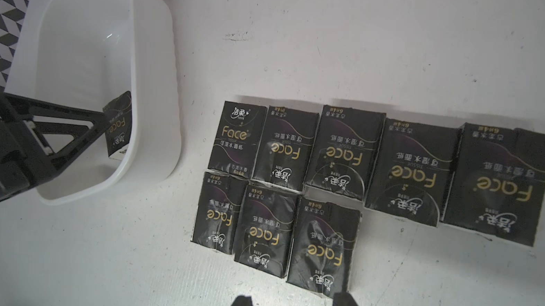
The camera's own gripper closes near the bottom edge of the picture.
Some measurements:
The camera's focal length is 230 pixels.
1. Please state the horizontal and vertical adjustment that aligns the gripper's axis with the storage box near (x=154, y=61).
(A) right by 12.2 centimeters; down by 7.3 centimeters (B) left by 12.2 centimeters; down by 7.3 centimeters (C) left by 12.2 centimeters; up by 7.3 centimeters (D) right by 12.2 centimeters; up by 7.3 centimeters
(C) left by 12.2 centimeters; up by 7.3 centimeters
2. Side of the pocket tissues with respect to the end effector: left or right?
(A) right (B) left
(A) right
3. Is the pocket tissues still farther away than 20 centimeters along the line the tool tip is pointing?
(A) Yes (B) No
(B) No
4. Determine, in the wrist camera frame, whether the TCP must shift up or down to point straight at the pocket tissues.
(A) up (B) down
(A) up
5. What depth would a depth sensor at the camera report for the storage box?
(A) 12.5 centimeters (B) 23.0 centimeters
(B) 23.0 centimeters
